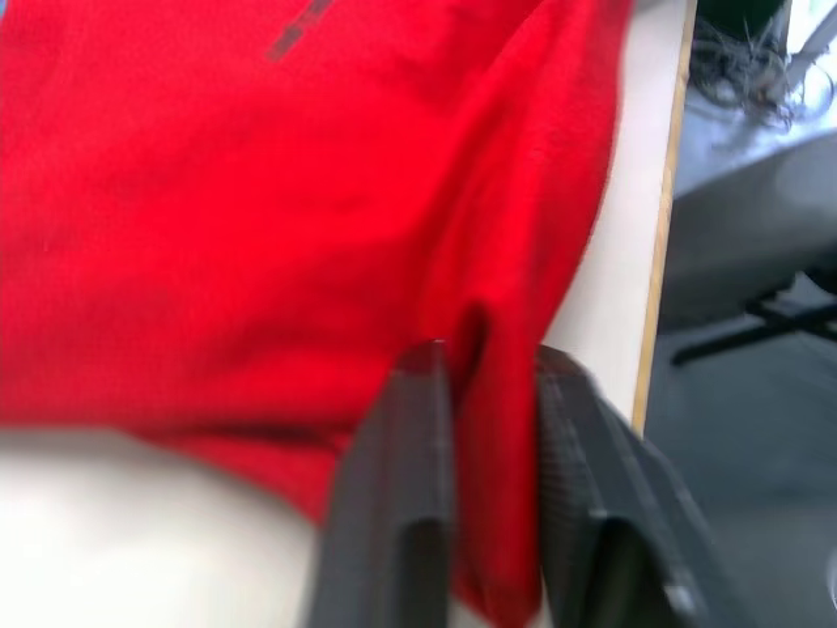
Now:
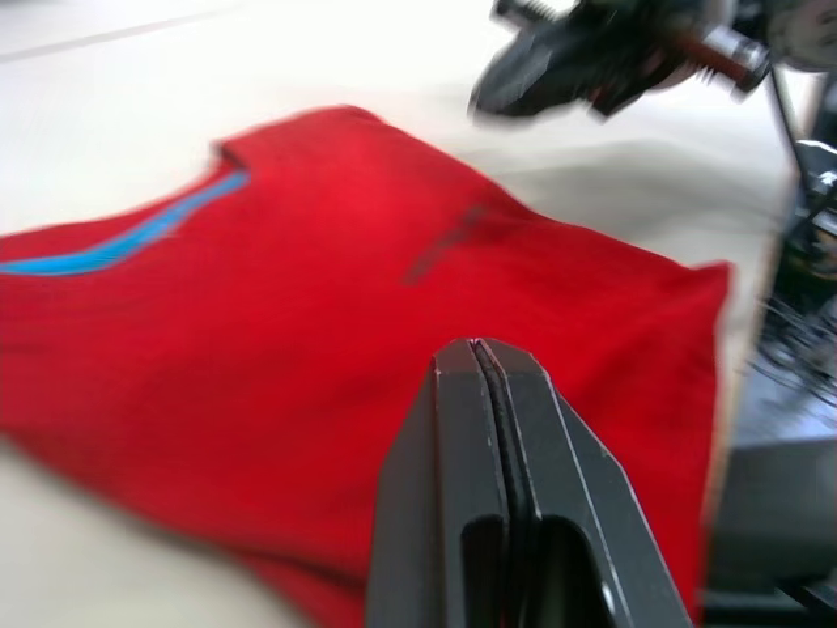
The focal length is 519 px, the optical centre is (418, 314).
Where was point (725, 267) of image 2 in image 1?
out of view
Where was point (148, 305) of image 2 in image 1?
out of view
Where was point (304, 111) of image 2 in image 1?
out of view
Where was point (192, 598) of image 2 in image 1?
[83, 523]
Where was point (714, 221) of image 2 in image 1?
out of view
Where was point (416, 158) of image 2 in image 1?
out of view
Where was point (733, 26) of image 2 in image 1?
out of view
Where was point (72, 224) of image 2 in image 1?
out of view
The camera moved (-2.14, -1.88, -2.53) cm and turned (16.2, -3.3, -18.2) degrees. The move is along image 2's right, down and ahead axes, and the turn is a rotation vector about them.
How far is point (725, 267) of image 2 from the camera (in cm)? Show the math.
Same point in image 1: out of view, so can't triangulate
Depth by eye ≈ 22.3 cm
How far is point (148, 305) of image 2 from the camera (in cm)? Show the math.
Same point in image 1: out of view, so can't triangulate
Depth by eye ≈ 16.2 cm
